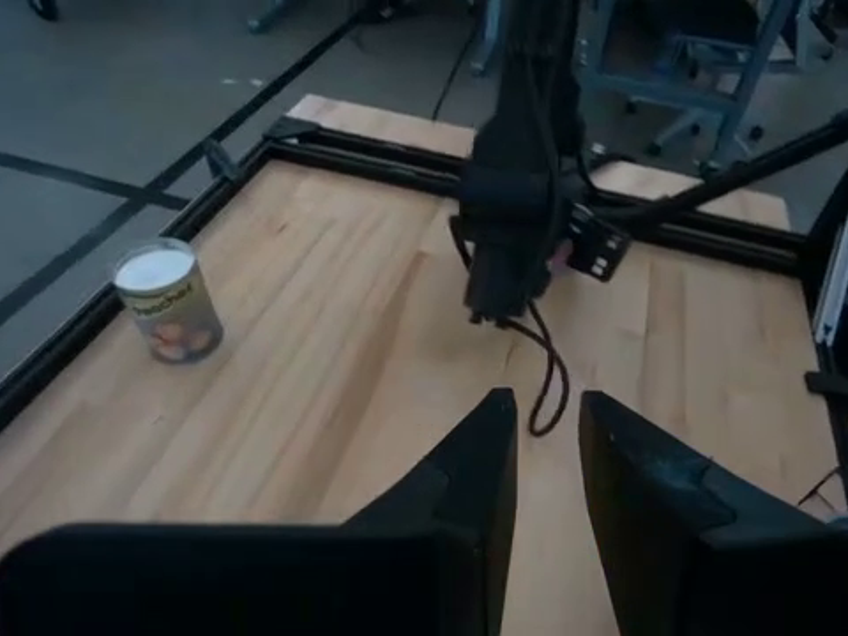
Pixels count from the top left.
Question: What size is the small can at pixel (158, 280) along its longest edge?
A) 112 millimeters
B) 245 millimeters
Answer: A) 112 millimeters

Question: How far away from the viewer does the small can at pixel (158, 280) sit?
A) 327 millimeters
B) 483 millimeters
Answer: B) 483 millimeters

